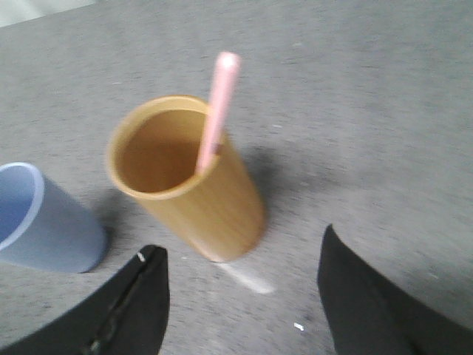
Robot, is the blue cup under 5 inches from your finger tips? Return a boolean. False
